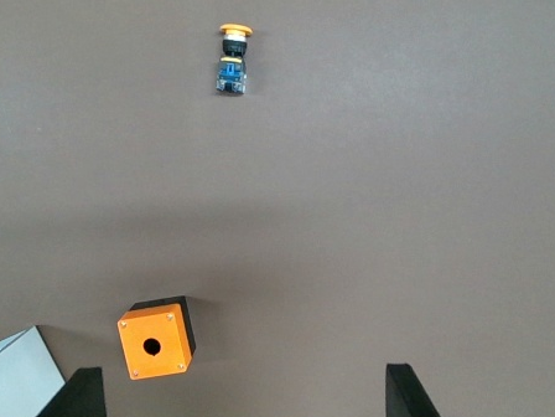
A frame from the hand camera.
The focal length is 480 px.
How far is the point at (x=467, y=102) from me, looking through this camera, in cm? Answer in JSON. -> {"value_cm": 58.3}
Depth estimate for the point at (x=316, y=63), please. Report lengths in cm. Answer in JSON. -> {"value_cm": 58.3}
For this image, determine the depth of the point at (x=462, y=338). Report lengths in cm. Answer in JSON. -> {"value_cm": 63.1}
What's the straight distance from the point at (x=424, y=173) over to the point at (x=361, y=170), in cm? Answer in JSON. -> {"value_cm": 7.9}
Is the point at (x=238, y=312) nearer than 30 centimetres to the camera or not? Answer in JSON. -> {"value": false}
